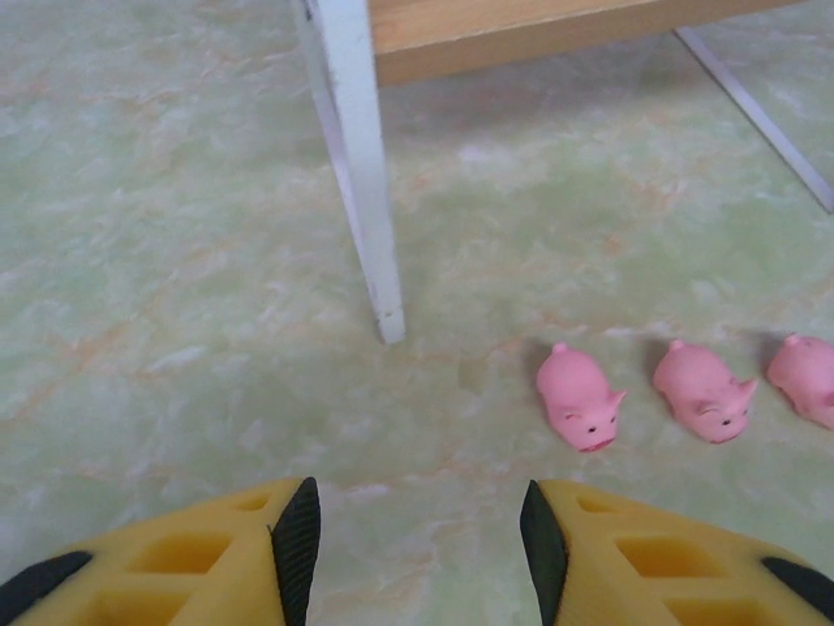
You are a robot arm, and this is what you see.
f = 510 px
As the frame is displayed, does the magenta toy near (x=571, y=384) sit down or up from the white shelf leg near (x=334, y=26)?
Down
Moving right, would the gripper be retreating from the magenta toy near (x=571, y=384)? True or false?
False
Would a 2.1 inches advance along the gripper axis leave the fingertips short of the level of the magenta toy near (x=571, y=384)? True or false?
True
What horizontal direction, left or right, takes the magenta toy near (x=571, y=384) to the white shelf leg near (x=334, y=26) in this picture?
Left
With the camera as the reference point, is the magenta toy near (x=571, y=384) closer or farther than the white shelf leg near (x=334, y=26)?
Farther
